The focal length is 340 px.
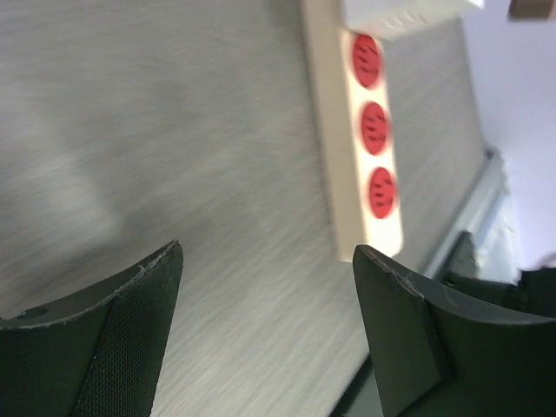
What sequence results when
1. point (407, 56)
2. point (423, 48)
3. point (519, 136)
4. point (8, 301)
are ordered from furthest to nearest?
point (519, 136) > point (423, 48) > point (407, 56) > point (8, 301)

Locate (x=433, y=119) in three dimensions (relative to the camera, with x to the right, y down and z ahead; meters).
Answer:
(0.169, -0.099, 0.371)

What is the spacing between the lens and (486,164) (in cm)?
49.5

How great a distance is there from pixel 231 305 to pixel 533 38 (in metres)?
0.507

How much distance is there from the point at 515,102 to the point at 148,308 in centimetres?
56.5

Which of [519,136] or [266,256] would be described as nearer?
[266,256]

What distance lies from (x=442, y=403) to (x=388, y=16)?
0.199 m

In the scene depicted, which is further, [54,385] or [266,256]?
[266,256]

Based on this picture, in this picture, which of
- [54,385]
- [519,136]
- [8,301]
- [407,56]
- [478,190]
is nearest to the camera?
[54,385]

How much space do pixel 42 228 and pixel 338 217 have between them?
176mm

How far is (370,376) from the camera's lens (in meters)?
0.282

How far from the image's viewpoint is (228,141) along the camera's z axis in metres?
0.185

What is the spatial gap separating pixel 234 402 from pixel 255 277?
69 millimetres

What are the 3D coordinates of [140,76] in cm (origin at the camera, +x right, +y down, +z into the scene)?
(-6.2, -6.0, 15.2)

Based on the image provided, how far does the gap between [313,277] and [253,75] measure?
0.135m

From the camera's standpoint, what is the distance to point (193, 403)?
170 mm

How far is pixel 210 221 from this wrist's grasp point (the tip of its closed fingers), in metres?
0.044

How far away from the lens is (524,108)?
0.481 meters

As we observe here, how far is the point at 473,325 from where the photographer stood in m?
0.063

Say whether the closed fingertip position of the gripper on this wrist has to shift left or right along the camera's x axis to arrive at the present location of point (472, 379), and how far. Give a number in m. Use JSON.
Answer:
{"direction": "right", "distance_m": 0.040}

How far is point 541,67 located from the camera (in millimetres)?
443

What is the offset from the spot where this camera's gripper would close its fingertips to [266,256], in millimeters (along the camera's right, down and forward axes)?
(-4, 9, 54)

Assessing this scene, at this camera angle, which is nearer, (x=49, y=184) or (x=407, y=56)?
(x=49, y=184)

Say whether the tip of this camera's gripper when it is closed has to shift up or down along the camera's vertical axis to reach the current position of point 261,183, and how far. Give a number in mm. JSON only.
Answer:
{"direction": "up", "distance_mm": 34}

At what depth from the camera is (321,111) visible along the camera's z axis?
0.234 m

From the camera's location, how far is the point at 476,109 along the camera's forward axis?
18.42 inches

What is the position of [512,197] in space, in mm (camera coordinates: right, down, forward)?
(391, -21, 566)
